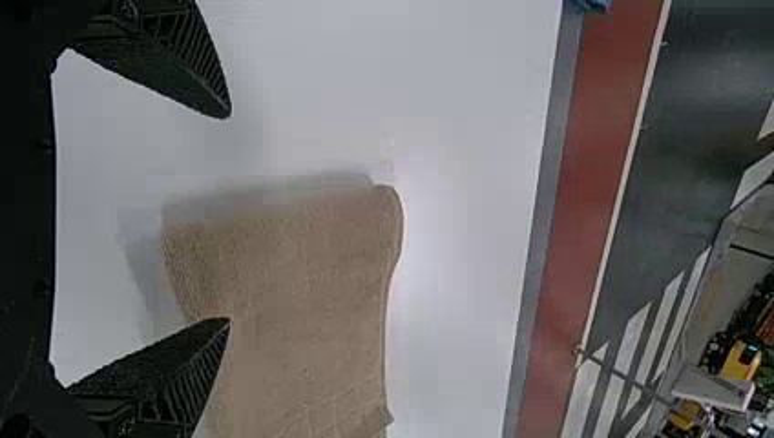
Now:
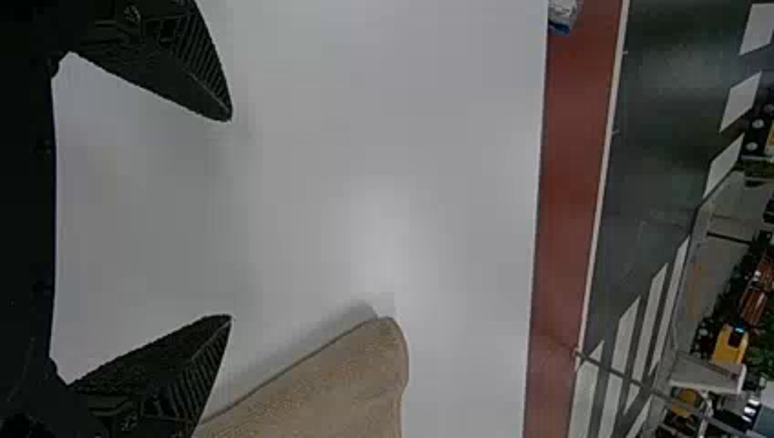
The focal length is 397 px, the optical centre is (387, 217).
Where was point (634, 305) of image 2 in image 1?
[645, 309]
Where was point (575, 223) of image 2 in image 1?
[591, 217]
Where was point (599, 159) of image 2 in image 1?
[623, 154]
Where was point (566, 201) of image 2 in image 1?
[584, 193]
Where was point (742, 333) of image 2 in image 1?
[755, 351]
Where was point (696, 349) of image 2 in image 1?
[704, 363]
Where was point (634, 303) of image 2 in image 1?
[645, 307]
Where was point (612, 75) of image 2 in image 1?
[646, 66]
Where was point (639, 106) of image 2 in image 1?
[672, 103]
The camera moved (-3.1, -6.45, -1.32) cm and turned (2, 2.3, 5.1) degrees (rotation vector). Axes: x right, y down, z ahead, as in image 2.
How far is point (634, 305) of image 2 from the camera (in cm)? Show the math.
Same point in image 1: (645, 309)
Lens distortion: small
With the camera's turn undone = (645, 309) rotated by (-2, -2.3, -5.1) degrees = (632, 299)
Shift in y = 299 − 305 = -6 px, too small to triangulate
Estimated depth ≈ 415.0 cm
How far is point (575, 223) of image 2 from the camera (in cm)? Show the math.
Same point in image 1: (591, 217)
Lens distortion: small
With the camera's turn undone = (591, 217) rotated by (-2, -2.3, -5.1) degrees = (571, 214)
Shift in y = 214 − 223 = -9 px, too small to triangulate
Estimated depth ≈ 268.7 cm
